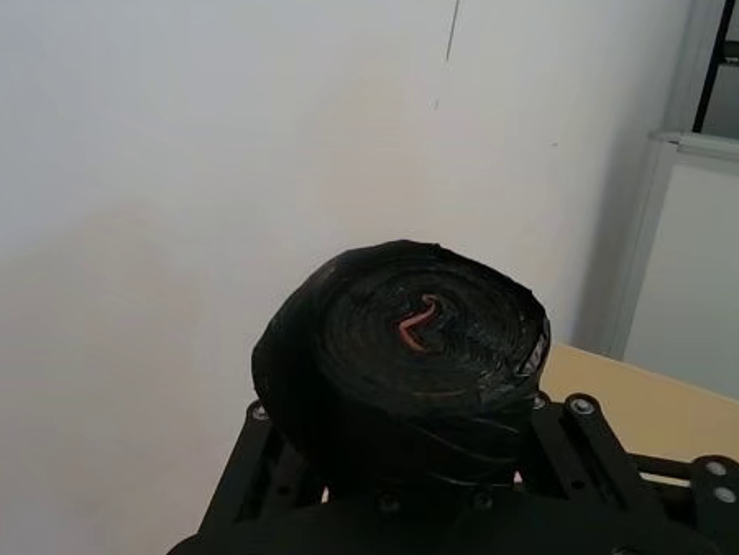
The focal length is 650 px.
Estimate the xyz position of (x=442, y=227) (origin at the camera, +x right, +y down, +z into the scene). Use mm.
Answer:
(52, -35, 454)

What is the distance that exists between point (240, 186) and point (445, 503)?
0.181 m

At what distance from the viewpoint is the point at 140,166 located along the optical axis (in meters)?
0.224

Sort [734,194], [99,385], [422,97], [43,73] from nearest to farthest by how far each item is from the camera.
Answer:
[43,73]
[99,385]
[422,97]
[734,194]

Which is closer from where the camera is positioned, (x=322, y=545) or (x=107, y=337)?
(x=322, y=545)

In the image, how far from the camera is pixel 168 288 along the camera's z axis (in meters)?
0.251

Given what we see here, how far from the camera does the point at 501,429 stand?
0.113 m

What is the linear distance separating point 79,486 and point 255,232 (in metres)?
0.121

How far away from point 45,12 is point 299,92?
116 millimetres

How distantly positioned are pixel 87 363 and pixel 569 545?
18.4cm

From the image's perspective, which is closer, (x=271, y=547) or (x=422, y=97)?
(x=271, y=547)

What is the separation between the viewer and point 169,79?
22.3cm

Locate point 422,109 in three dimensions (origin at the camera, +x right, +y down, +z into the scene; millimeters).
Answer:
(32, -99, 383)

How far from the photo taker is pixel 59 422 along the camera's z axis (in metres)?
0.231

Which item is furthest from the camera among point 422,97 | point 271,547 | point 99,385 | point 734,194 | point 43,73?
point 734,194

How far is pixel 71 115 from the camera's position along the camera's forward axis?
0.198m

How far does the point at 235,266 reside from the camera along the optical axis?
10.89 inches

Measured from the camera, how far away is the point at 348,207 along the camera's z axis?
34.2cm

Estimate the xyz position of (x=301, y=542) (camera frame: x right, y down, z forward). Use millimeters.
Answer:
(-11, 45, 108)

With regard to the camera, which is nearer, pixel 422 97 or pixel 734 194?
pixel 422 97

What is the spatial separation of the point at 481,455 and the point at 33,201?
0.514ft

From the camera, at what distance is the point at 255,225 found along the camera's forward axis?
0.280 meters

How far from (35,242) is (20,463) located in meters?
0.078
